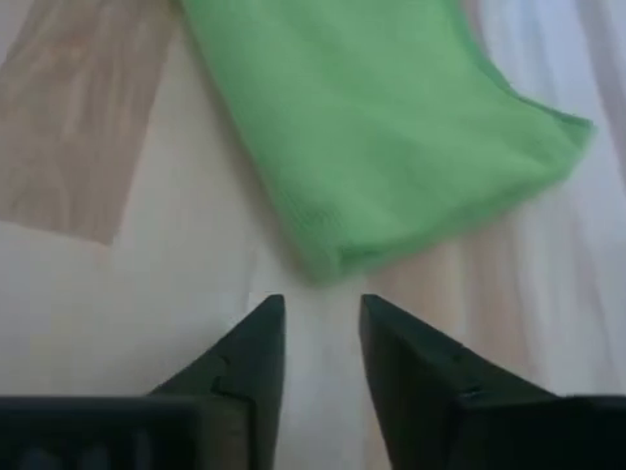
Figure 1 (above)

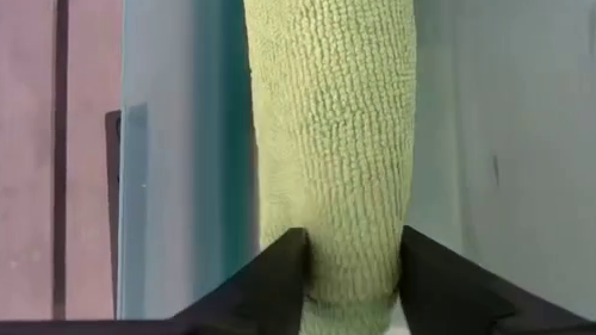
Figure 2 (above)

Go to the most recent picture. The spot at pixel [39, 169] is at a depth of 1395 mm.
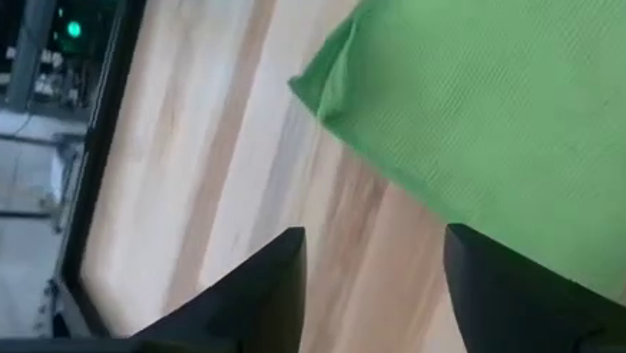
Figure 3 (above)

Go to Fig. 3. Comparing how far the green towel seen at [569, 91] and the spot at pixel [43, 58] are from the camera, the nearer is the green towel seen at [569, 91].
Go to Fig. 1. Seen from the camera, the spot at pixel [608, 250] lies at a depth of 232 mm.
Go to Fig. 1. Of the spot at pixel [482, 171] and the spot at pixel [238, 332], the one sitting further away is the spot at pixel [482, 171].
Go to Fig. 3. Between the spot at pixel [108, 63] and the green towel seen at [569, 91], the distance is 436 mm.
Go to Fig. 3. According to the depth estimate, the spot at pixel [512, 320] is 73 mm from the camera.
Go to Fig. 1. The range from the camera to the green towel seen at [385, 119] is 174 mm.
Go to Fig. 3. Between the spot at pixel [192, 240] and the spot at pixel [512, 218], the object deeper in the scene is the spot at pixel [192, 240].
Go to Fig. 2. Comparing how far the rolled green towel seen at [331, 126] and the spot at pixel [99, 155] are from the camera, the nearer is the rolled green towel seen at [331, 126].
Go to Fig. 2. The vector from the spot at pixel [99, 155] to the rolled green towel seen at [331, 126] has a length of 1344 mm.
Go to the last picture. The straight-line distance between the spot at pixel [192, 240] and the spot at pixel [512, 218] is 234 mm.
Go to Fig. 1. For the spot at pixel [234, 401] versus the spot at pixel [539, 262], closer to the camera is the spot at pixel [234, 401].
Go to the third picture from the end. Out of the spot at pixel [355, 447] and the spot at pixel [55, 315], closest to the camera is the spot at pixel [55, 315].
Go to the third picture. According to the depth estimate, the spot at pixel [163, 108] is 399 mm from the camera.
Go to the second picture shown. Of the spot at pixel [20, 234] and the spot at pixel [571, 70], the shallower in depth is the spot at pixel [571, 70].
